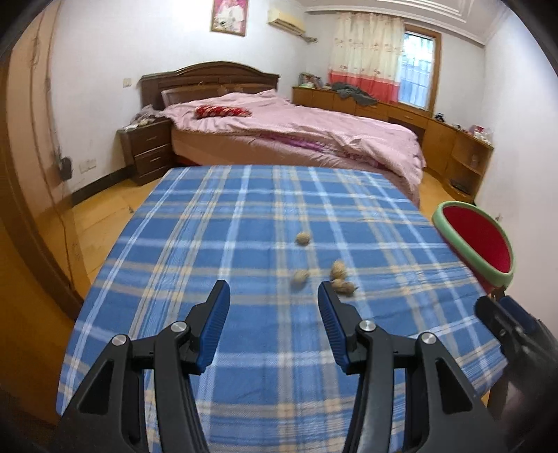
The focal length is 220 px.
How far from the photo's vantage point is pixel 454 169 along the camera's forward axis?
1.921 meters

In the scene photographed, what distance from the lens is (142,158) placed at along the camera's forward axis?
146.3 cm

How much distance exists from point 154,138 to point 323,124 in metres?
1.355

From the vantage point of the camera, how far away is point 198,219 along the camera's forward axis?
0.319 meters

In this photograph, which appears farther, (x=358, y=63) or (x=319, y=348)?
(x=358, y=63)

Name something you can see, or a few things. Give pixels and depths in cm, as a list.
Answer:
- blue checked table (216, 223): 31.2 cm

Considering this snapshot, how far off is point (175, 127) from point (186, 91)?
1.968 ft

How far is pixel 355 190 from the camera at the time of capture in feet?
1.403

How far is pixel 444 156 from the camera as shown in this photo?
2.089 m

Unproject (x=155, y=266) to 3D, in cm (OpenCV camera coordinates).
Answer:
(-15.1, 4.5, 23.6)

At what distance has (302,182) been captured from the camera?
0.442m

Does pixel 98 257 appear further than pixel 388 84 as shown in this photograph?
No

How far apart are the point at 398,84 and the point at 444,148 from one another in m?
1.239

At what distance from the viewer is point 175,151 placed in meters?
1.638

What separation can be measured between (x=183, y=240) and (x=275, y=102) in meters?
2.571

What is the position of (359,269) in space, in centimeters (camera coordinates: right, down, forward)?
(10.4, 4.8, 25.2)

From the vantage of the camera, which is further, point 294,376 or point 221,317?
point 294,376

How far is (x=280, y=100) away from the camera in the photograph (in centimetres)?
237.4
